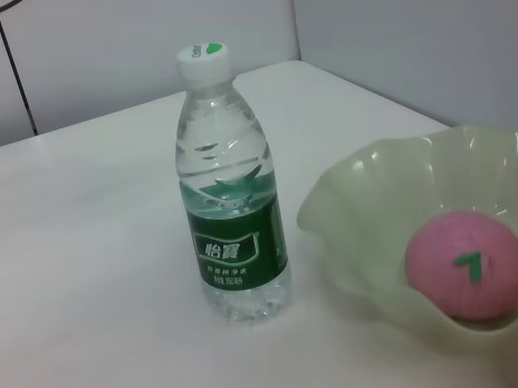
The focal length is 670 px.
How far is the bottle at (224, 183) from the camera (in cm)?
40.9
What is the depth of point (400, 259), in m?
0.463
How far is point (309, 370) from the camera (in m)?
0.394
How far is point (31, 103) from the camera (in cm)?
83.8
